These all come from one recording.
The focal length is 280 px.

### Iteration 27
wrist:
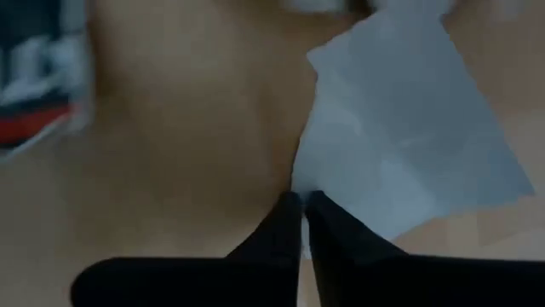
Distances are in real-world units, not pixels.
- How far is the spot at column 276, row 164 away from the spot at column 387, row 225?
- 62 millimetres

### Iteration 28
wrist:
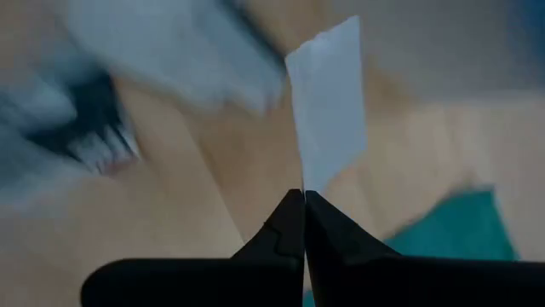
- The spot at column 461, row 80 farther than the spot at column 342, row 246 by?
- 262 millimetres

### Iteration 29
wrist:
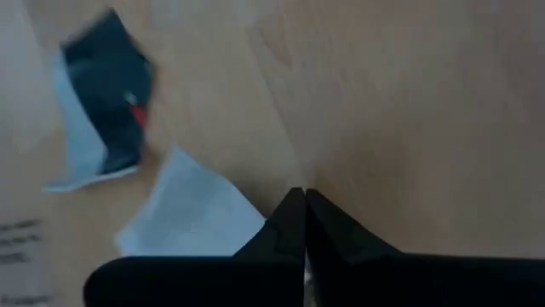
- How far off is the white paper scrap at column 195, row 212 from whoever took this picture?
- 134 millimetres
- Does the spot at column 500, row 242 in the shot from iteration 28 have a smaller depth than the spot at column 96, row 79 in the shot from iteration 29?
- No
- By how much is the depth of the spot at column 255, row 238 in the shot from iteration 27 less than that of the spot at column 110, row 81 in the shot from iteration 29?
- 97 millimetres
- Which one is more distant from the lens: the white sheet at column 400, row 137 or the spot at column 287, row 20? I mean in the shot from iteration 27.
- The white sheet at column 400, row 137
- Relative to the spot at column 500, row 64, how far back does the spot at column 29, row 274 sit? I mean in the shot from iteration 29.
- 80 millimetres
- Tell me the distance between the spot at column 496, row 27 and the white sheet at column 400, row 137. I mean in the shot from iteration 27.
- 56 millimetres
